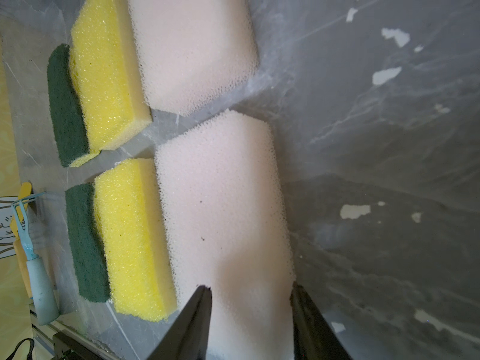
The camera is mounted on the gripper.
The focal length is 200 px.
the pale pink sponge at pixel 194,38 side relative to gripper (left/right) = left
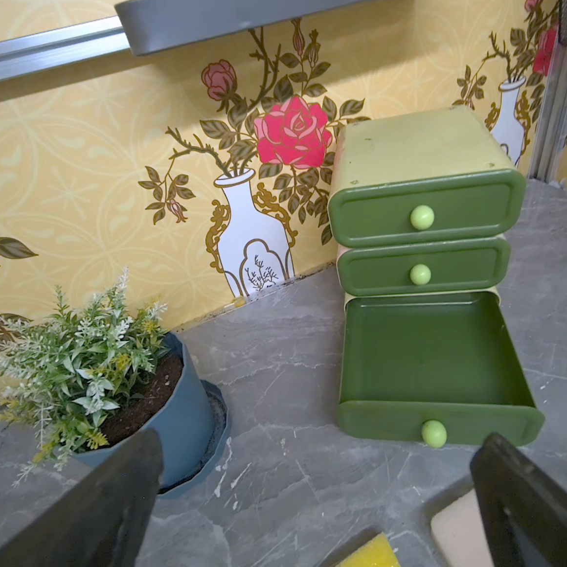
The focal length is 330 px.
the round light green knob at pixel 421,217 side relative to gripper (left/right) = right
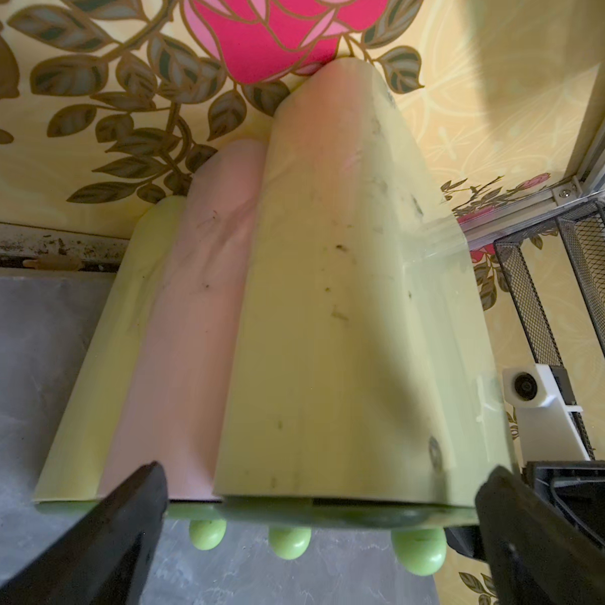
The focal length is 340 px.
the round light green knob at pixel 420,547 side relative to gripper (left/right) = right
